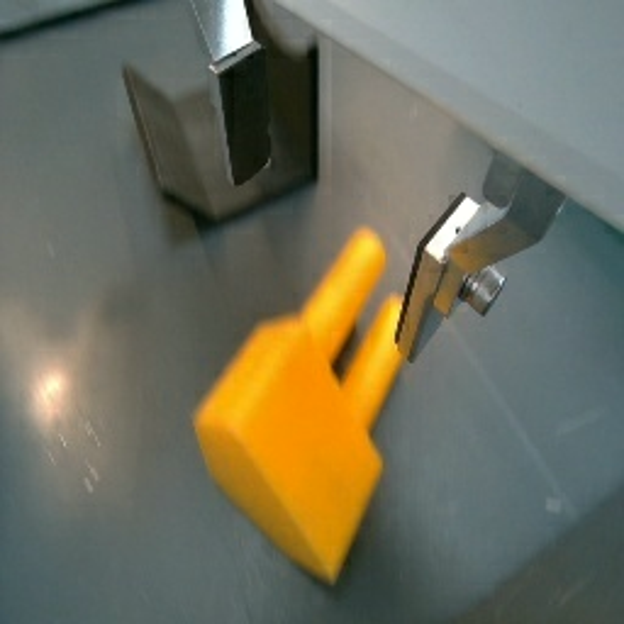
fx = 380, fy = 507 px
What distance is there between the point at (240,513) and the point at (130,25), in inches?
15.4 in
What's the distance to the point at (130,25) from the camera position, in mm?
388 mm
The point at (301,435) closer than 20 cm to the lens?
yes
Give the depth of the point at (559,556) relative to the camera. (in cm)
15.1 cm
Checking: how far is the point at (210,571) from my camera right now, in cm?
16.3 cm
